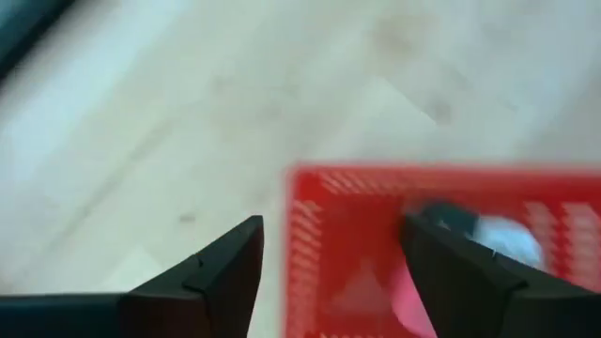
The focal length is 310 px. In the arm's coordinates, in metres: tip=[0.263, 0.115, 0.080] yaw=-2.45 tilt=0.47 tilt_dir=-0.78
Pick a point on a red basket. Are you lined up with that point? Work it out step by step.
Red basket: at (347, 202)
Going straight down, the gripper lands at: (325, 217)
Gap right in the image: about 0.014 m
Gap up in the image: about 0.009 m
Image right, in the arm's axes = (cos(yaw), sin(yaw)) = (cos(-2.45), sin(-2.45)) = (-0.770, -0.638)
Image up, in the arm's axes = (-sin(yaw), cos(yaw)) = (0.638, -0.770)
Move = gap right * image right + gap up * image up = 0.014 * (-0.770, -0.638) + 0.009 * (0.638, -0.770) = (-0.005, -0.016) m
Target = tip + move = (0.263, 0.115) + (-0.005, -0.016) = (0.258, 0.099) m
Length of the move = sqrt((-0.005)^2 + (-0.016)^2) = 0.017 m
Lined up (within 0.02 m)? 0.017 < 0.02, so yes
